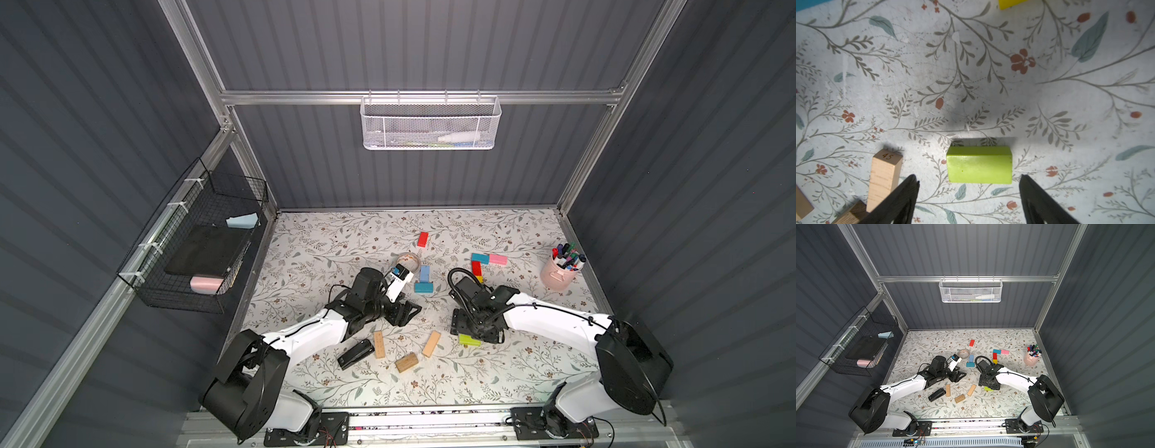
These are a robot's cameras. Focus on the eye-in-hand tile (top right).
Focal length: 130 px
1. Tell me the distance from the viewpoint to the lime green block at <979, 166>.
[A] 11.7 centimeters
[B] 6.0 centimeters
[A]
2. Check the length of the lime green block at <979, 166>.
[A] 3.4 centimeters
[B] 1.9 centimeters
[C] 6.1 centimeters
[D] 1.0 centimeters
[C]
